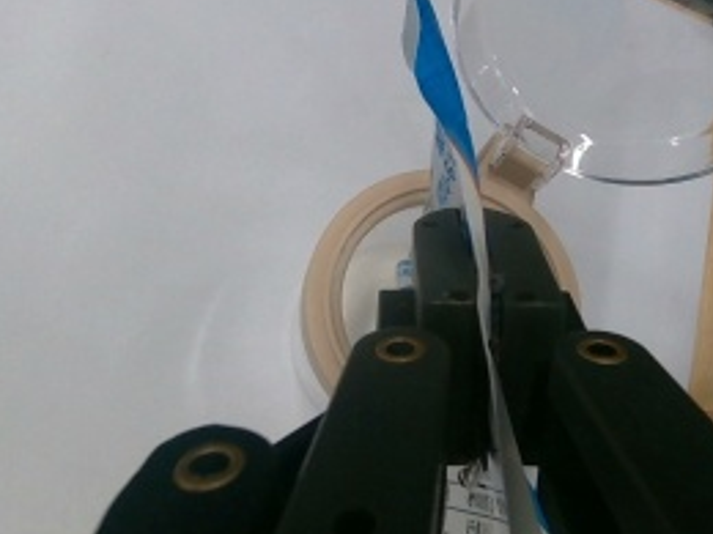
The point at column 111, row 469 lies at roughly 23 cm from the camera.
The photo places the point at column 53, row 204 at a depth of 25 cm.
Of the two, the point at column 382, row 47 and the point at column 533, row 135, the one nearest the camera is the point at column 533, row 135.
